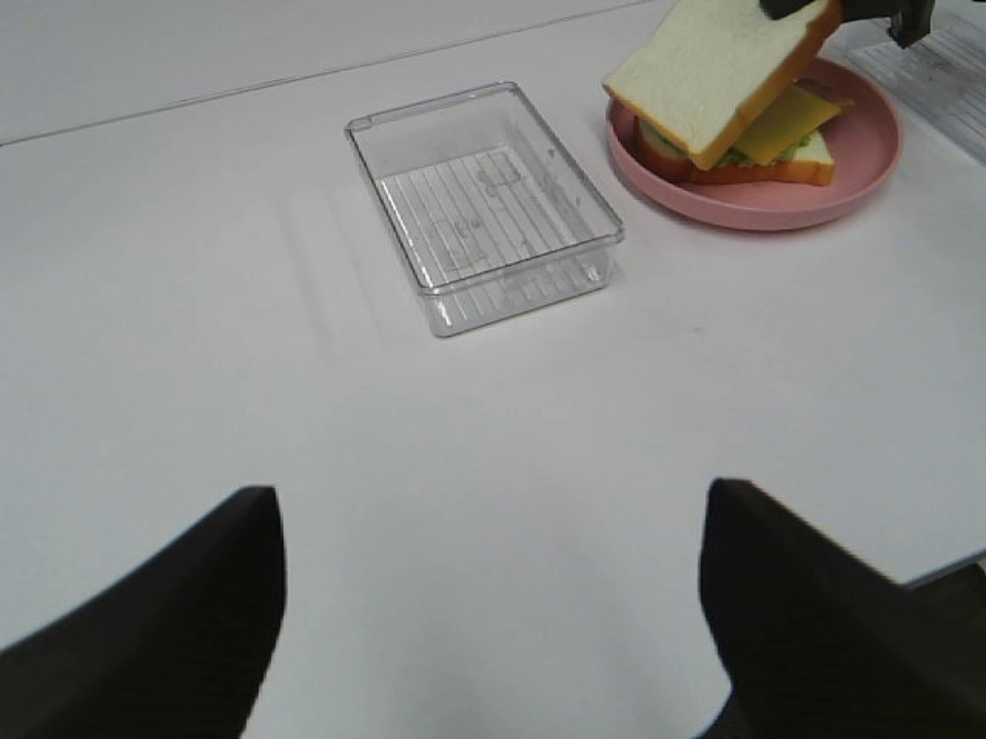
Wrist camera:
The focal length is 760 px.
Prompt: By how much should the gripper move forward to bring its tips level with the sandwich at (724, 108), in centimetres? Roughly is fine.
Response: 41 centimetres

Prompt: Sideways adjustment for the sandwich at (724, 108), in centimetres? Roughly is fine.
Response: right 16 centimetres

